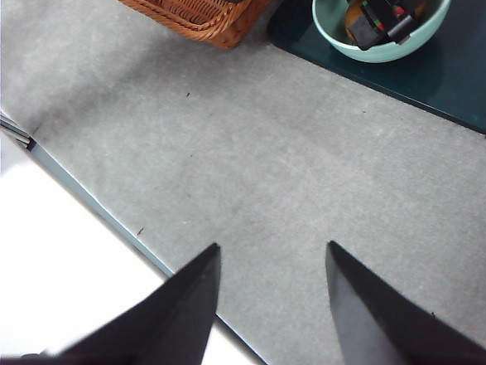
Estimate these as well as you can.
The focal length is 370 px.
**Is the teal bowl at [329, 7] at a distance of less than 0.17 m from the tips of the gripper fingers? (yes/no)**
No

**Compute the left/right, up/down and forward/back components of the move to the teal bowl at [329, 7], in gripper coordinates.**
0.055 m to the right, then 0.082 m up, then 0.282 m forward

